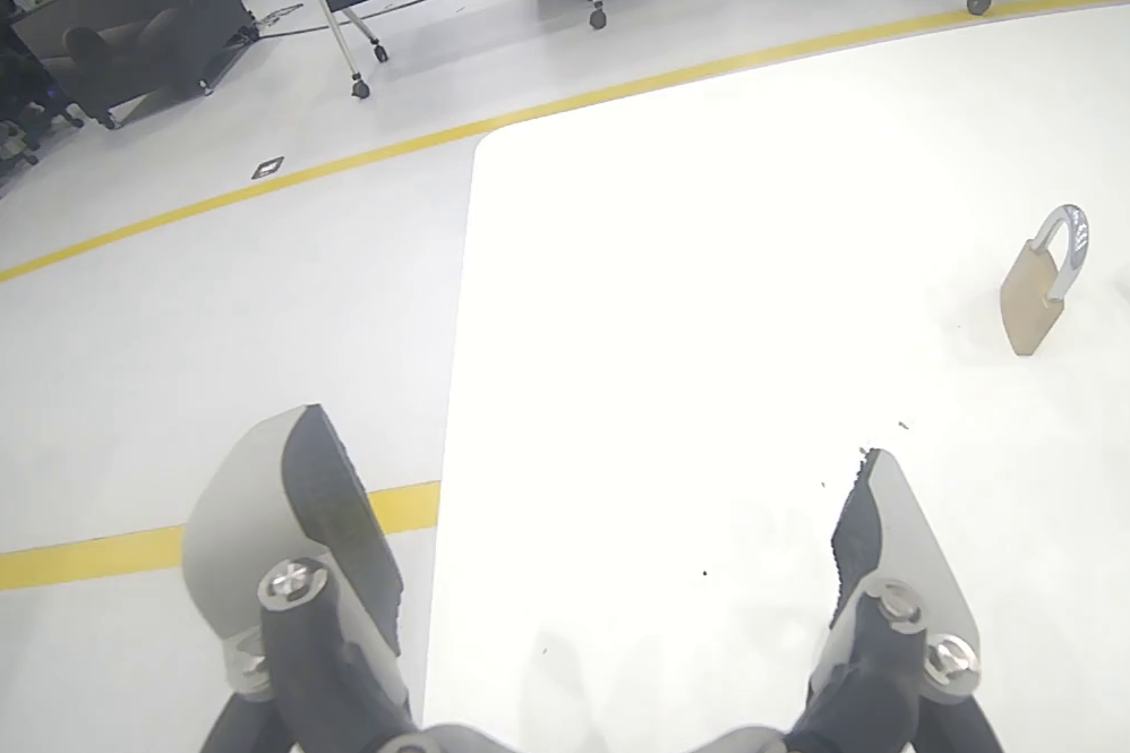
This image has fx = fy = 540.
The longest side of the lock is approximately 65mm.
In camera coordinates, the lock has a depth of 238mm.
